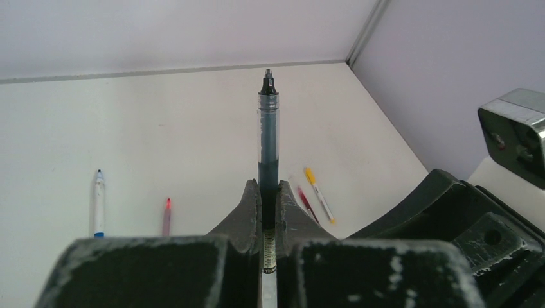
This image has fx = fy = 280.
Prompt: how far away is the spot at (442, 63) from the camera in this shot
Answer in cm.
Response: approximately 73.8 cm

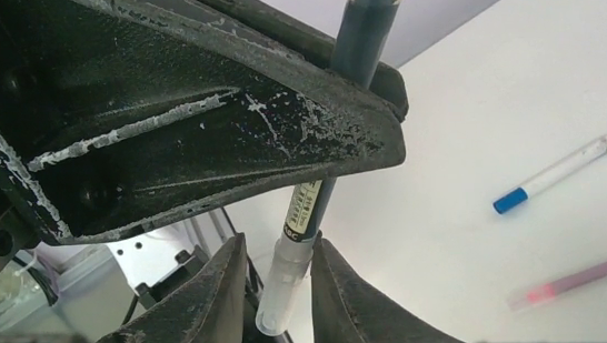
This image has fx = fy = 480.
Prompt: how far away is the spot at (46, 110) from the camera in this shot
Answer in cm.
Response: approximately 10.7 cm

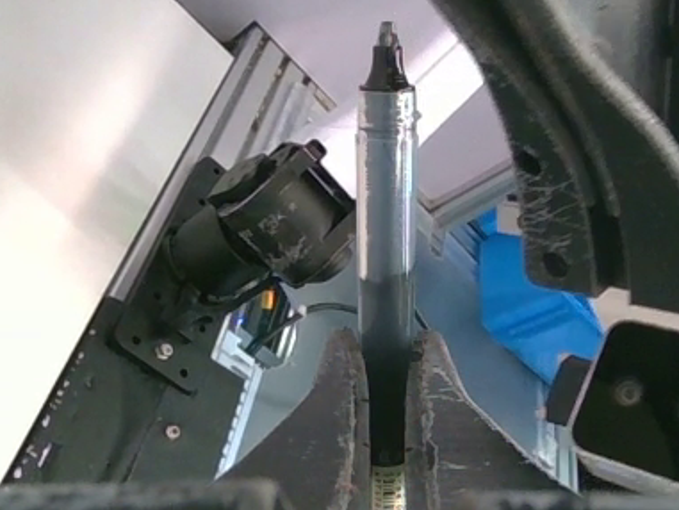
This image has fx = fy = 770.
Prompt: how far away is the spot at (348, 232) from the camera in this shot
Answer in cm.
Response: approximately 49.1 cm

